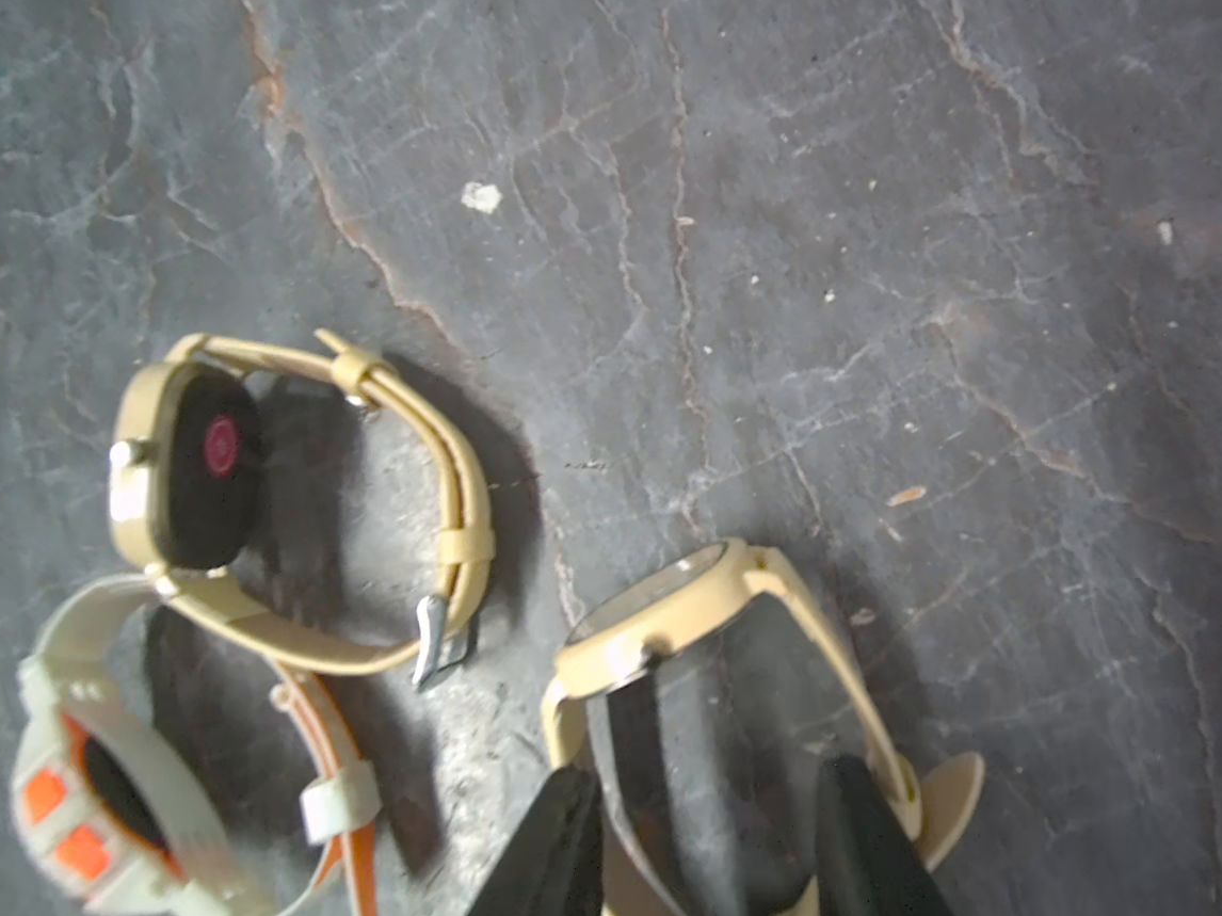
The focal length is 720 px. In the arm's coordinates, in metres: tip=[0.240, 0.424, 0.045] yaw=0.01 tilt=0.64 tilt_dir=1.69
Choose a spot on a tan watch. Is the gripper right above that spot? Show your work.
Tan watch: pixel (187, 439)
Going straight down, the gripper lands at: (720, 755)
Offset right in the picture ≈ -0.088 m
Offset up in the picture ≈ 0.050 m
Picture right, in the arm's axes = (cos(yaw), sin(yaw)) = (cos(0.01), sin(0.01)) = (1.000, 0.010)
Picture up, in the arm's axes = (-sin(yaw), cos(yaw)) = (-0.010, 1.000)
Move = offset right * picture right + offset up * picture up = -0.088 * (1.000, 0.010) + 0.050 * (-0.010, 1.000) = (-0.088, 0.049) m
Target = tip + move = (0.240, 0.424) + (-0.088, 0.049) = (0.152, 0.473) m
Distance to move = sqrt((-0.088)^2 + 0.049^2) = 0.101 m
Lined up (within 0.02 m)? 0.101 >= 0.02, so no
